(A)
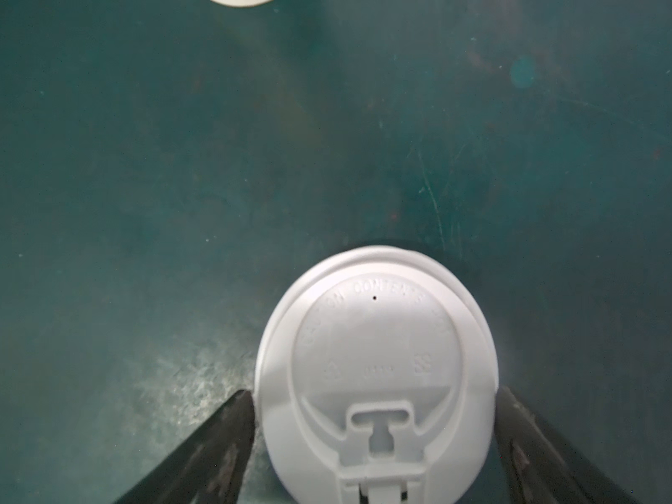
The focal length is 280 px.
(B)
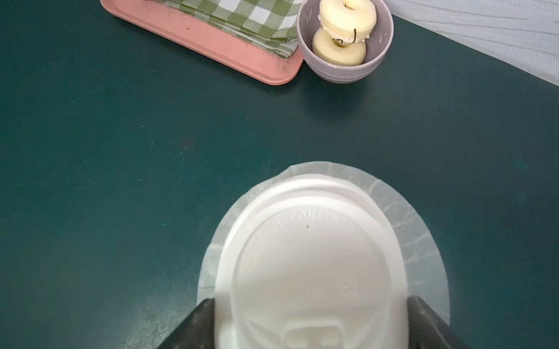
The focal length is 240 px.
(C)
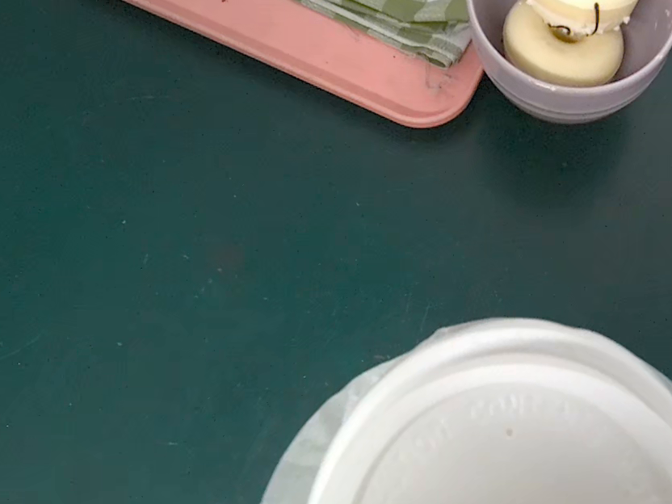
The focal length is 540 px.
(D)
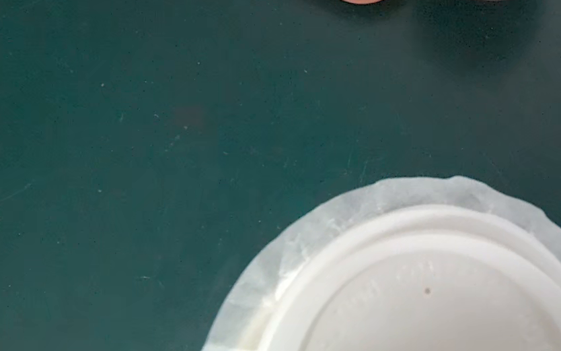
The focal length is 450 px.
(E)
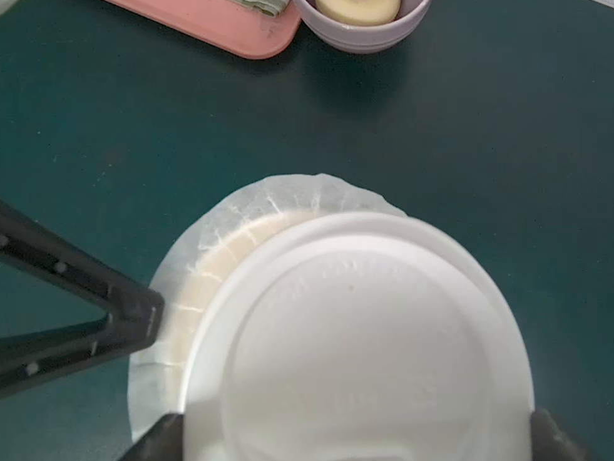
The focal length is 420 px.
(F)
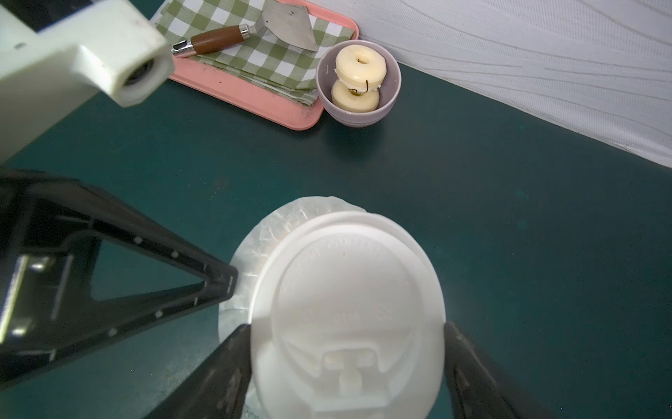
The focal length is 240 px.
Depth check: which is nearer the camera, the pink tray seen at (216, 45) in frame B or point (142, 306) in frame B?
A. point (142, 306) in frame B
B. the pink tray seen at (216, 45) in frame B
A

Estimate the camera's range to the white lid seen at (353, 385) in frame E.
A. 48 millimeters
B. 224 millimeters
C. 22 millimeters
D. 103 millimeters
D

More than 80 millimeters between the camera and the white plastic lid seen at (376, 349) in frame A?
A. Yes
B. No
A

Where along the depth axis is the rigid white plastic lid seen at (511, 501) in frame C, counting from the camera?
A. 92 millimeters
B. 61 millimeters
A

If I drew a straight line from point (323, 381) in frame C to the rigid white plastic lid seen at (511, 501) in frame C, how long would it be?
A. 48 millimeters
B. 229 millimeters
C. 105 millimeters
B

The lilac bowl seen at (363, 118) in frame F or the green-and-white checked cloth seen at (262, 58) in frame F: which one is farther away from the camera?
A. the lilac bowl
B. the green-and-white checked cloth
B

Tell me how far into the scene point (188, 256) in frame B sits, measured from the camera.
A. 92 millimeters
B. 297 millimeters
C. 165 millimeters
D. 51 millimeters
B

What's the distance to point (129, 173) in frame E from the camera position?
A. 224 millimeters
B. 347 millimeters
B

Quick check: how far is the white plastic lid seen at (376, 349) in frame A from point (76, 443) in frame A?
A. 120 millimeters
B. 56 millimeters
A

